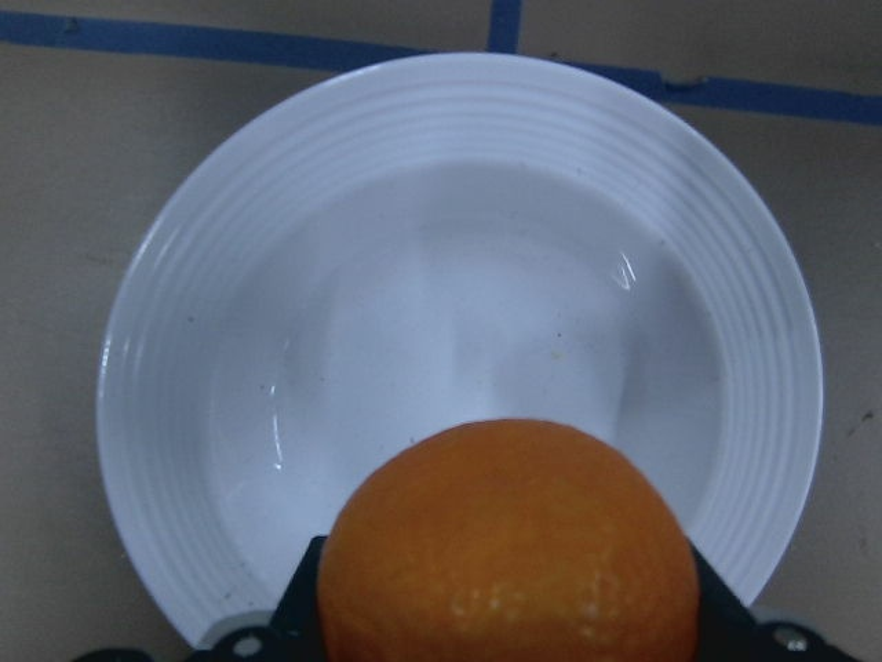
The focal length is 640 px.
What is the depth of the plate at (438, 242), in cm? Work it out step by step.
Physical size ~ 19.9 cm
Edge pixels: (101, 365), (810, 312)
Size in the image = sqrt((810 - 101)**2 + (365 - 312)**2) = 711 px
Depth = focal length * physical size / size in the image = 640 * 19.9 / 711 = 17.9 cm
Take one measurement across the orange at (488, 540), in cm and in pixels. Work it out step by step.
Physical size ~ 7.3 cm
Edge pixels: (327, 540), (686, 540)
Size in the image = 686 - 327 = 359 px
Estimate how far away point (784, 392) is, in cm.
18.6
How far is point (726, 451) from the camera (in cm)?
19.3
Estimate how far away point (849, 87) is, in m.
0.20
